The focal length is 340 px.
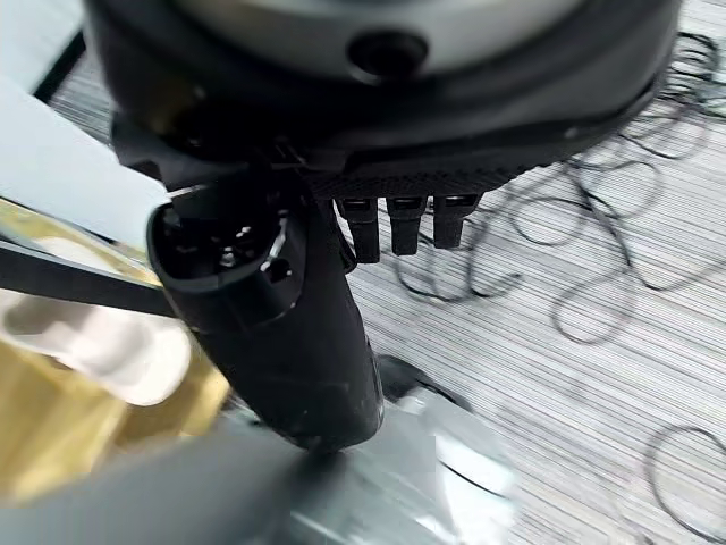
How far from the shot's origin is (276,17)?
4.0 cm

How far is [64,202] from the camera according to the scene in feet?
1.453

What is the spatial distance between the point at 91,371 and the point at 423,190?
406 mm

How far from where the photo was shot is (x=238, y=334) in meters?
0.066

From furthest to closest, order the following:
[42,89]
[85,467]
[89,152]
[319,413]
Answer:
1. [42,89]
2. [89,152]
3. [85,467]
4. [319,413]

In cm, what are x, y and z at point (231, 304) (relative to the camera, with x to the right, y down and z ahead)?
(-2.3, 0.4, 6.1)

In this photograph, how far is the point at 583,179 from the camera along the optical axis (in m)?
0.580

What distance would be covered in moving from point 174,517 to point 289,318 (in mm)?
65

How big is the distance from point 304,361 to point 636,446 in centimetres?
61.9

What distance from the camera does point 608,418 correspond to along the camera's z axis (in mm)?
504

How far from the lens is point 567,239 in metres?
0.565

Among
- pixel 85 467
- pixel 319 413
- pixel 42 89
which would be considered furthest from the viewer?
pixel 42 89

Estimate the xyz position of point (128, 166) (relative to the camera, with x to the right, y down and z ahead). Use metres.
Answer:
(-0.041, -0.021, 0.062)

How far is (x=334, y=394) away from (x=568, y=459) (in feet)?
1.860

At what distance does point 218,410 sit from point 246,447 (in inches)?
19.83

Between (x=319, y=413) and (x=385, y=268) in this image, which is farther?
(x=385, y=268)

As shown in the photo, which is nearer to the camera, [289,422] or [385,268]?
[289,422]

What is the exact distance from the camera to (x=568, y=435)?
50.9cm

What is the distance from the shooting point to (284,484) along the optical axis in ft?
0.328

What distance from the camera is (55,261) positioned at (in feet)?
0.773

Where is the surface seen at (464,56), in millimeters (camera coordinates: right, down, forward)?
(13, -28, 43)

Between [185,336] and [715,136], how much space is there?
83.6 centimetres
